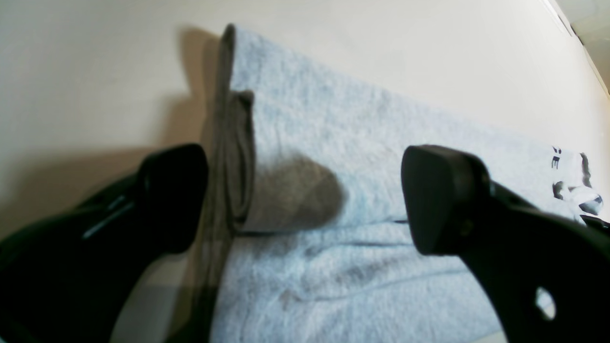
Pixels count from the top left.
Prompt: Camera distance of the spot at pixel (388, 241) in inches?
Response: 5.1 inches

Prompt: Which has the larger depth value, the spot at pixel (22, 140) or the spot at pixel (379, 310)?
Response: the spot at pixel (379, 310)

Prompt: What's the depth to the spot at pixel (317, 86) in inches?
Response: 5.7 inches

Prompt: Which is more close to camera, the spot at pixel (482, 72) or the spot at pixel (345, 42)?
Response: the spot at pixel (345, 42)

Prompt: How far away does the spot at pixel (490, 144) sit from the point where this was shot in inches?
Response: 9.9 inches

